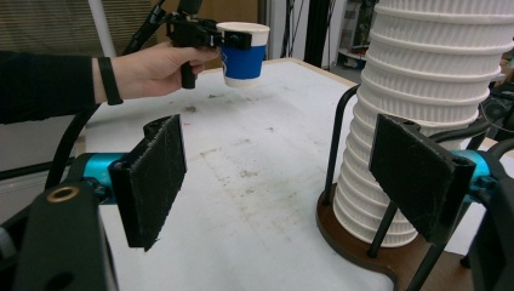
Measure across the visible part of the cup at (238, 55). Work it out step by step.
True span ≈ 6.5 cm
Endpoints: (221, 55), (263, 55)
Apparent span = 263 − 221 = 42 px
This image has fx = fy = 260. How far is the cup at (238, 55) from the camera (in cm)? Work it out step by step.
Depth = focal length × true span / apparent span = 260 × 6.5 / 42 = 40.2 cm
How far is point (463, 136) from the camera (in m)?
0.158
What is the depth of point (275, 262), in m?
0.225
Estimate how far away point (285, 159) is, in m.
0.349
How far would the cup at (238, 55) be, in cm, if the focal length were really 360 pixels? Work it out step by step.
Depth = focal length × true span / apparent span = 360 × 6.5 / 42 = 55.7 cm
